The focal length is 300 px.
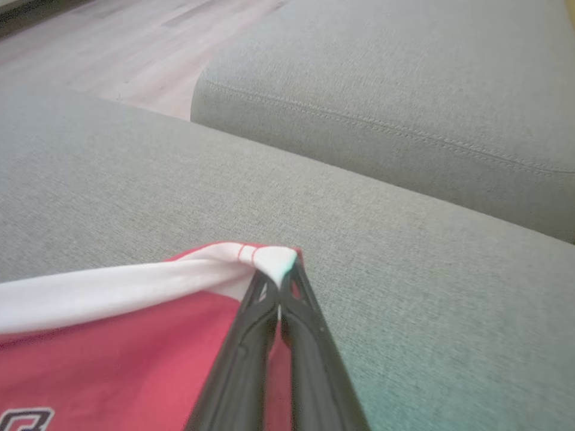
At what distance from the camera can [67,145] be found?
11.02 inches

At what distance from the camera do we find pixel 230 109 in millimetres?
426

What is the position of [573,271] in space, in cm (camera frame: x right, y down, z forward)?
(17.5, 3.4, 17.7)

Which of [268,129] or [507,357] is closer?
[507,357]

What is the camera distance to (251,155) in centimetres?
26.3

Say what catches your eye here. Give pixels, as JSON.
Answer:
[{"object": "white band", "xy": [280, 267]}]

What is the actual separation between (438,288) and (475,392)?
0.054 m

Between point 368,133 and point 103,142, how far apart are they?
0.282m

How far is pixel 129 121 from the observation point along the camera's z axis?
0.311m

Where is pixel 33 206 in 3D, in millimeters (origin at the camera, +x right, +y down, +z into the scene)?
(-195, -7, 217)

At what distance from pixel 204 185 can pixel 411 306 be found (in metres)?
0.168

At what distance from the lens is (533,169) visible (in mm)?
306

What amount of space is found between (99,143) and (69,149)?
0.028m

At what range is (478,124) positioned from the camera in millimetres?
328

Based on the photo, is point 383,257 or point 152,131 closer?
point 383,257

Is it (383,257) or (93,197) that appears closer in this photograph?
(383,257)

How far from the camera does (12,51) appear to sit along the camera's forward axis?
1.488m

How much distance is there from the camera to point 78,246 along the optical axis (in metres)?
0.188
